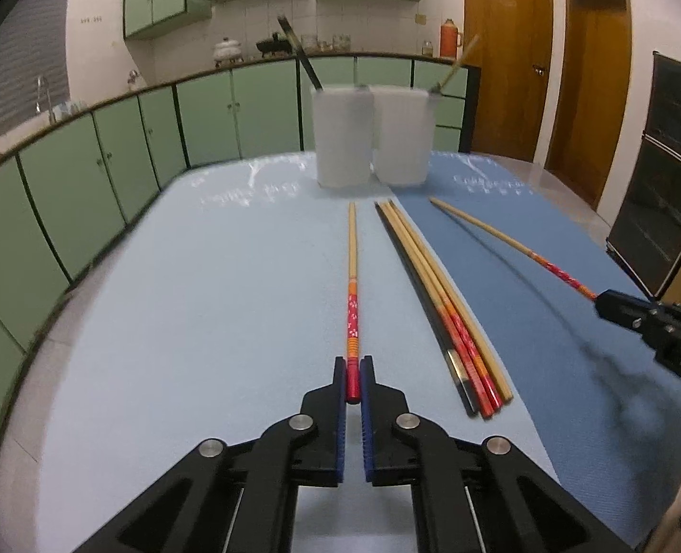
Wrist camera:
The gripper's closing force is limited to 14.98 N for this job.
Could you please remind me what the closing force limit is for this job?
The closing force limit for this job is 14.98 N.
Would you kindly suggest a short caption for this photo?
Robot gripper sorting chopsticks in a kitchen
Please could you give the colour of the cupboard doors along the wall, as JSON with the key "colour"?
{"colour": "green"}
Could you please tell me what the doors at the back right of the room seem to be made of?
Wood, by the look of it
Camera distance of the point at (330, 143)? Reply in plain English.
From where the picture was taken, the point at (330, 143) is about 12.2 in away.
